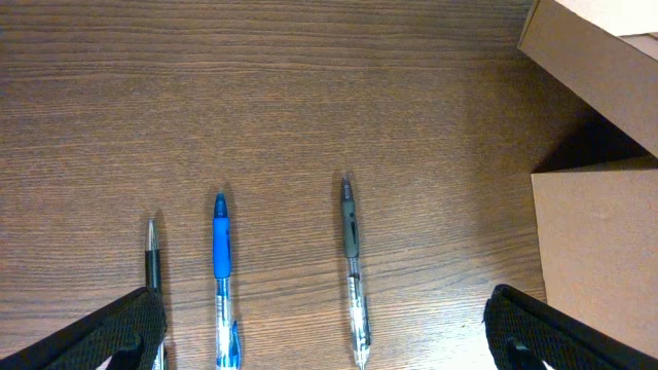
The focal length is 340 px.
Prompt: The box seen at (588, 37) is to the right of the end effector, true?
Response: Yes.

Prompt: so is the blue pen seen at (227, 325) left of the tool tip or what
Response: Yes.

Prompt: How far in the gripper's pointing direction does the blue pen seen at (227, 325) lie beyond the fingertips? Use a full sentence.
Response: The blue pen seen at (227, 325) lies ahead of the gripper tips, along the gripper axis, by 9.4 cm.

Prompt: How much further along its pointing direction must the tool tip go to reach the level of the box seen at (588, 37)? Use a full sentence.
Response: Looking down the gripper's axis, the fingertips are behind the box seen at (588, 37) by 15.4 cm.

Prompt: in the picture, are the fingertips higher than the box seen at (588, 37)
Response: No.

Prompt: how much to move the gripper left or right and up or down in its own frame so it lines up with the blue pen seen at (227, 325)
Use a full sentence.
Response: The sideways and vertical offset from the gripper's axis to the blue pen seen at (227, 325) is 7.1 cm left and 11.7 cm down.

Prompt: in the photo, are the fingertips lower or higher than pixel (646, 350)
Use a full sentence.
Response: In the photo, the fingertips appear higher than pixel (646, 350).

